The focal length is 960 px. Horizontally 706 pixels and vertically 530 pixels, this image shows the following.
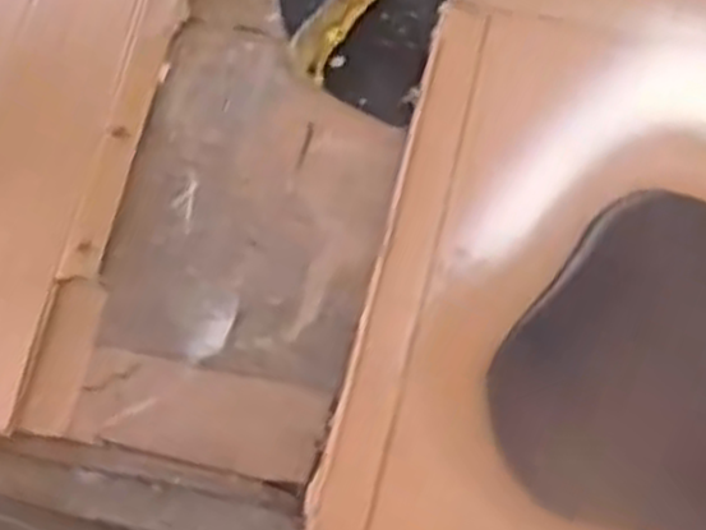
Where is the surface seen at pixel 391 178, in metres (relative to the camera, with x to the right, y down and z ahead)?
(0.033, -0.072, 0.796)

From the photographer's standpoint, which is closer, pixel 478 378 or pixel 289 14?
pixel 478 378

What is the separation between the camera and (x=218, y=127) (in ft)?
2.736

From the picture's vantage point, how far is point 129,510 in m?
0.758

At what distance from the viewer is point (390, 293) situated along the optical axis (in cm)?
76.3

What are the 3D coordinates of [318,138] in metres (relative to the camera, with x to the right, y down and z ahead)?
(-0.028, -0.107, 0.819)

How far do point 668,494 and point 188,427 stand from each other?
0.366m

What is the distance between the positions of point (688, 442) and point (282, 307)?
1.080ft

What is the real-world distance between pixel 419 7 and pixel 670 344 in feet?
1.250

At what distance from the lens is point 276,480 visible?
0.733 m

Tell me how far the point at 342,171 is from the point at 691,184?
0.937 feet

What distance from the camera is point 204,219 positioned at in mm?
798

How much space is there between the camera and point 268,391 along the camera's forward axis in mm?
758

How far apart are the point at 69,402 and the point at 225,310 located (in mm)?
136

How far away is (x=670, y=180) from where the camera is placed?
762mm

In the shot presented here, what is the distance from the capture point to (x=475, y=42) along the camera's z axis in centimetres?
84.8

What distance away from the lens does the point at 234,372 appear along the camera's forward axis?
0.759 meters

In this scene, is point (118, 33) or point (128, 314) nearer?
point (128, 314)

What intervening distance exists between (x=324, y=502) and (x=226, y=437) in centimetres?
9.9

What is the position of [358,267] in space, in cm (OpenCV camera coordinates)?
(0.6, 0.2, 77.6)
